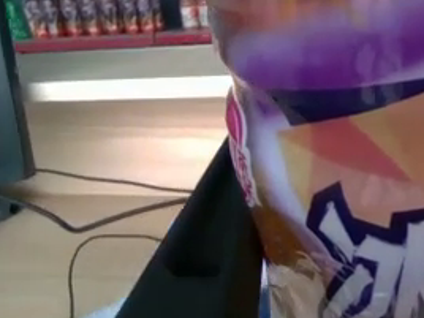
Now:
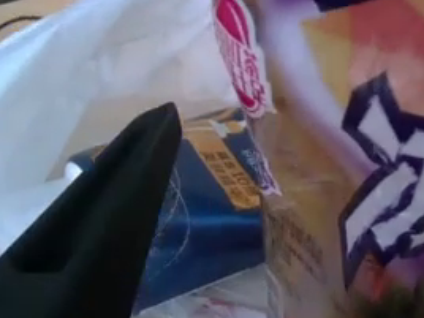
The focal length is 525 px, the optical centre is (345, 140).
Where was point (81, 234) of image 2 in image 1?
on the gripper
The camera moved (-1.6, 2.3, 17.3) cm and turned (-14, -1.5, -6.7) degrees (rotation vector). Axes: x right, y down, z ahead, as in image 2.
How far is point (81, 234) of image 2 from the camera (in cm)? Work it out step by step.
Same point in image 1: it moves with the camera, so can't triangulate
Depth by eye: about 8.3 cm
